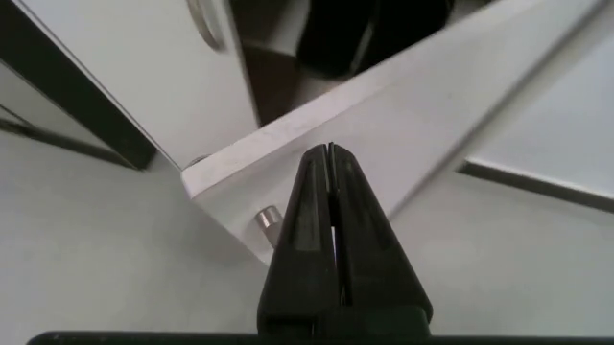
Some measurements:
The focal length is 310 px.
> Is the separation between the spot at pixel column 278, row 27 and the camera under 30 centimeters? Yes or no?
No
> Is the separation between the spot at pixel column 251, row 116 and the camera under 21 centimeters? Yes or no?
No
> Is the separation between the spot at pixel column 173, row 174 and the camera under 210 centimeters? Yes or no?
Yes
